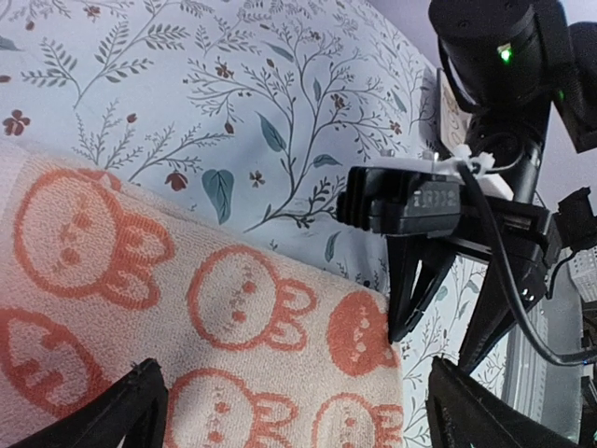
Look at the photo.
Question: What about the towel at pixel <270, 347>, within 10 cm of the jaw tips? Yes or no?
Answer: yes

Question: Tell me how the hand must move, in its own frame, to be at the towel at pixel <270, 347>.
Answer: left: 1.3 cm, down: 3.1 cm and forward: 4.2 cm

